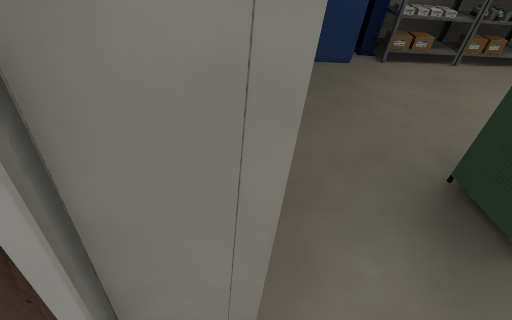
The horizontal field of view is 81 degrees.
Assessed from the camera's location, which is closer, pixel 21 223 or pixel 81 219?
pixel 21 223

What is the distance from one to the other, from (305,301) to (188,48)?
1.14m

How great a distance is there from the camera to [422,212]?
1.64 metres

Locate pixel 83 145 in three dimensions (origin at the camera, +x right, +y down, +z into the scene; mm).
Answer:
(-230, -19, 401)

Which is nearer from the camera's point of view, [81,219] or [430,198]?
[81,219]

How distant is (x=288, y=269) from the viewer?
130.7 centimetres

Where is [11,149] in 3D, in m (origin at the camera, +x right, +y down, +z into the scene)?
(-0.312, -0.013, 0.385)

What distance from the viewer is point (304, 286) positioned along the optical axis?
1254mm

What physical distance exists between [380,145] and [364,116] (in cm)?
37.9

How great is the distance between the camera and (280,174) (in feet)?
1.59

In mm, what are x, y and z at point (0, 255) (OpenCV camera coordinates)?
(-361, 135, 426)

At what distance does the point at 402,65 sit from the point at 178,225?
3.51m

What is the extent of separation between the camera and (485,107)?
107.16 inches

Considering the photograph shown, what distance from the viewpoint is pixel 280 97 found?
39.3cm

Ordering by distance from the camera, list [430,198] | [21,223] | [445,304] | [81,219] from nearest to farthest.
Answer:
[21,223], [81,219], [445,304], [430,198]

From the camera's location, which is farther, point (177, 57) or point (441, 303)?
point (441, 303)

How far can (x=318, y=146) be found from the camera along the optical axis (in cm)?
202.2

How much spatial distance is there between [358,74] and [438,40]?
148.6cm

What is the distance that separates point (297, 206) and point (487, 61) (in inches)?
145.46

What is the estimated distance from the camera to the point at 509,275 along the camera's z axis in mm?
1389

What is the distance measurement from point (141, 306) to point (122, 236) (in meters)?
0.27

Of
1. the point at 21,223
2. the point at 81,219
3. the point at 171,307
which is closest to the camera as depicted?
the point at 21,223

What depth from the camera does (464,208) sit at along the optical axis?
169.9 centimetres
